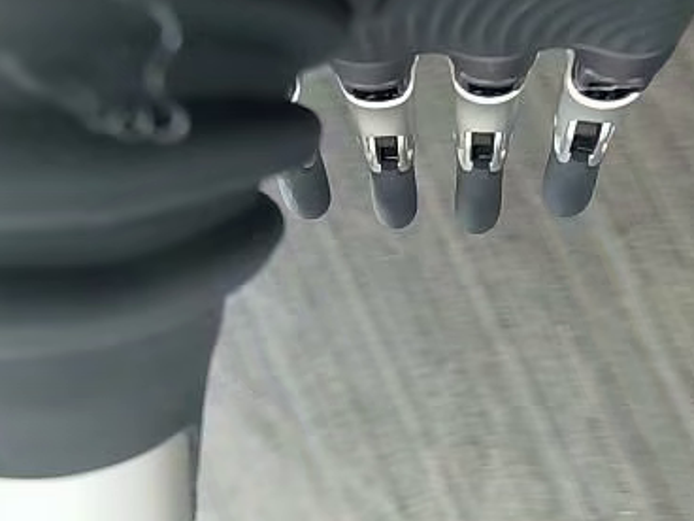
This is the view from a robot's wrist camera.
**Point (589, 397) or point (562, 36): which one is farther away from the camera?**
point (589, 397)

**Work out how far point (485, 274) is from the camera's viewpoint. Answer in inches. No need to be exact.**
~25 inches

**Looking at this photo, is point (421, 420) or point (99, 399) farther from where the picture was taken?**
point (421, 420)

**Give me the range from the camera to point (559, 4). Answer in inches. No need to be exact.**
~3 inches

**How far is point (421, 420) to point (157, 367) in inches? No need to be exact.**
~24 inches

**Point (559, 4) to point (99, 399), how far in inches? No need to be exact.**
~3 inches

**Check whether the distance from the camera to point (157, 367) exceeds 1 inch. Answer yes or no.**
yes

